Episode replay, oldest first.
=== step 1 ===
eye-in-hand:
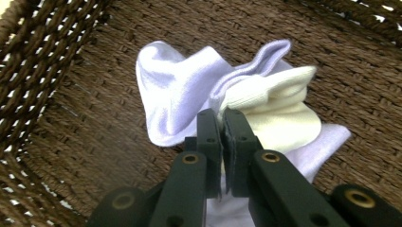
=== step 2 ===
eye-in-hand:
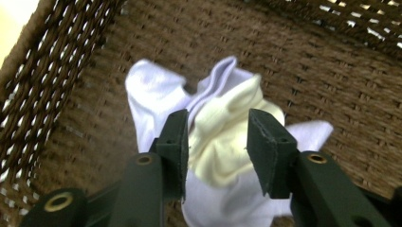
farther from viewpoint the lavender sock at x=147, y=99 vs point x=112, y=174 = point x=112, y=174
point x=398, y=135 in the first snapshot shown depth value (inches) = 5.8
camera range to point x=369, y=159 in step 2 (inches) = 6.3
